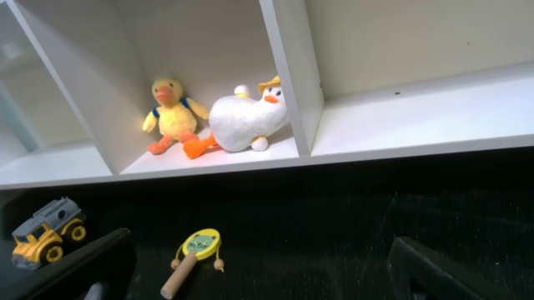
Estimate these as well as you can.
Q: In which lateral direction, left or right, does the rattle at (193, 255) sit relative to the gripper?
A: left
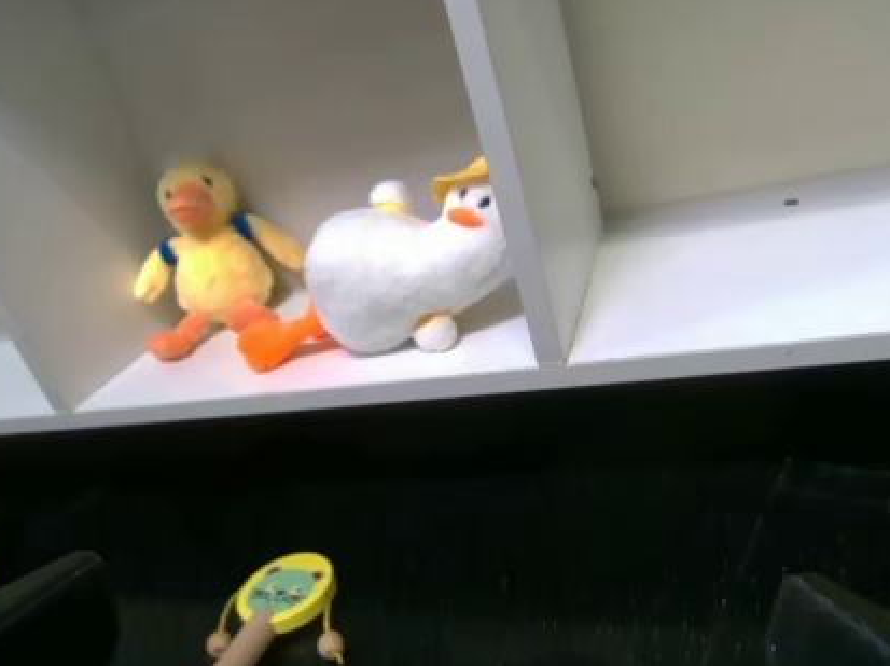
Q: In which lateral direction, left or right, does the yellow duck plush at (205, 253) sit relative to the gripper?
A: left
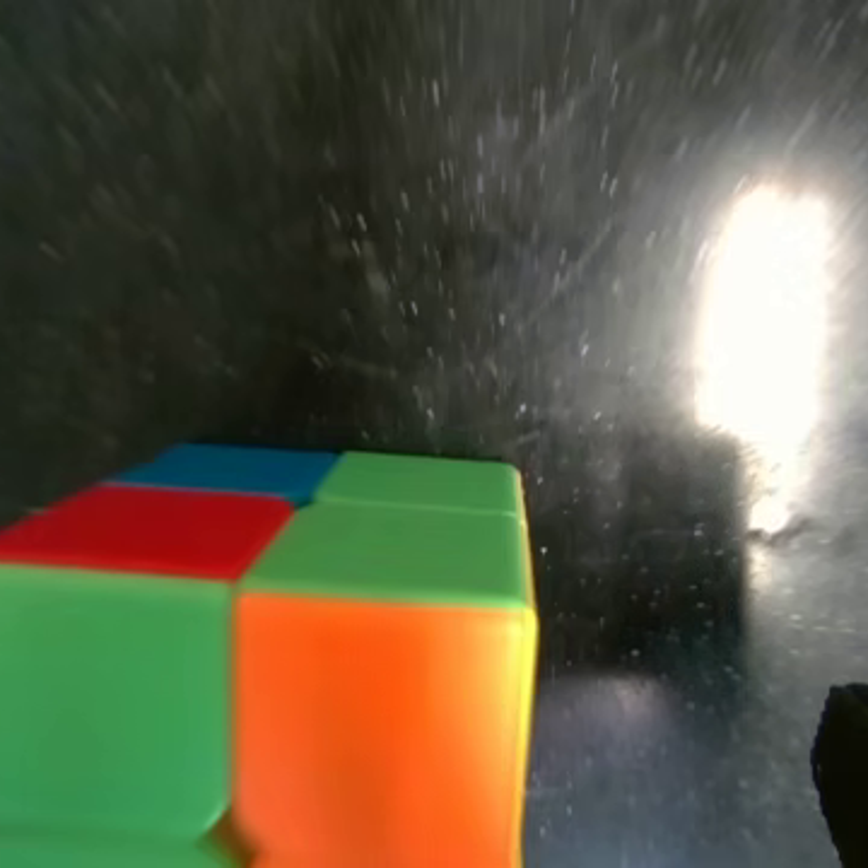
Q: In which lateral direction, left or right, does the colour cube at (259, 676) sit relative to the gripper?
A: left
